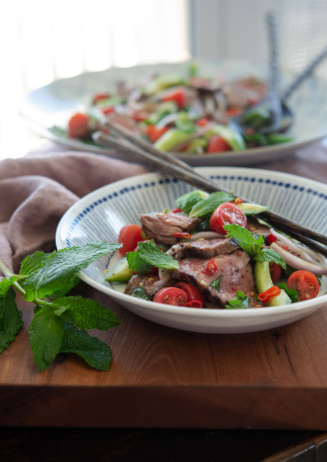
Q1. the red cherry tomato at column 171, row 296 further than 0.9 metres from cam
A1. nope

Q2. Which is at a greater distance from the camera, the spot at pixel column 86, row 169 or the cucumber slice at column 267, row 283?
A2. The spot at pixel column 86, row 169.

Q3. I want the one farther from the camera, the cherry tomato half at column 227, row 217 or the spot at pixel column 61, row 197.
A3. The spot at pixel column 61, row 197, it's more distant.

